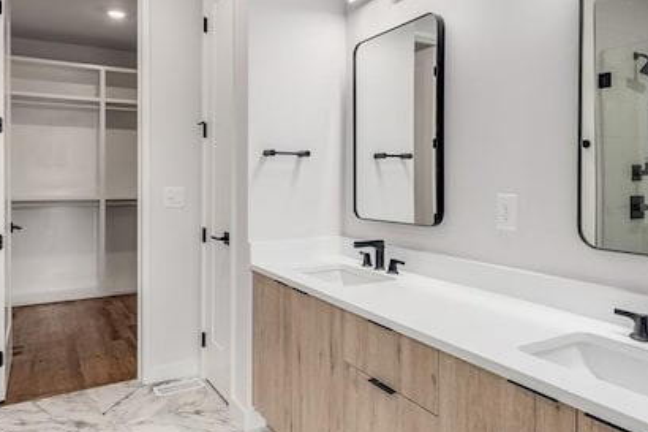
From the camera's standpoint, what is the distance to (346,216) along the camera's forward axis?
2748mm

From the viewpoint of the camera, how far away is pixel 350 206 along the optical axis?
8.89 ft

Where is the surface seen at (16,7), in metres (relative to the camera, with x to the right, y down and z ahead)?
(-2.53, -1.72, 3.89)

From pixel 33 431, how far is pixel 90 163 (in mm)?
3025

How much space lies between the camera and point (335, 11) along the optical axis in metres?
2.67

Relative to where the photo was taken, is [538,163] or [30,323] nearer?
[538,163]

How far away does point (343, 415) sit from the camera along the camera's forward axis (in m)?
1.80

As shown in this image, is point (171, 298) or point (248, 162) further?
point (171, 298)

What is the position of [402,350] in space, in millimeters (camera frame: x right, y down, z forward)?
(228, 394, 1487)

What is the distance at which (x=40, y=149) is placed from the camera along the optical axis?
4.63 m

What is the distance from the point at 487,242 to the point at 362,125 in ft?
3.23

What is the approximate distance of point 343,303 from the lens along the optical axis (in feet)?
5.72

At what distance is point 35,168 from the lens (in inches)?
182

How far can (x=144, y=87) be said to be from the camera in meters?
2.94

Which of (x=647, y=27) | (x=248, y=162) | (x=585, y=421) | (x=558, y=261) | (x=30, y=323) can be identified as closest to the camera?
(x=585, y=421)

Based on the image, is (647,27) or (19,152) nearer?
(647,27)

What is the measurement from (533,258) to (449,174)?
50cm

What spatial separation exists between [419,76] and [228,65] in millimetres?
1092

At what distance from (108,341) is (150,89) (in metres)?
2.01

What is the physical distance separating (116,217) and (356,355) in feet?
13.7

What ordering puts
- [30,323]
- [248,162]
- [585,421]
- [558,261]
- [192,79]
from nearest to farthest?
[585,421] → [558,261] → [248,162] → [192,79] → [30,323]

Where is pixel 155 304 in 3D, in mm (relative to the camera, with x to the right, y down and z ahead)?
(-1045, 544, 3043)

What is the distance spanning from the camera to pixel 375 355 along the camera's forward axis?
63.4 inches
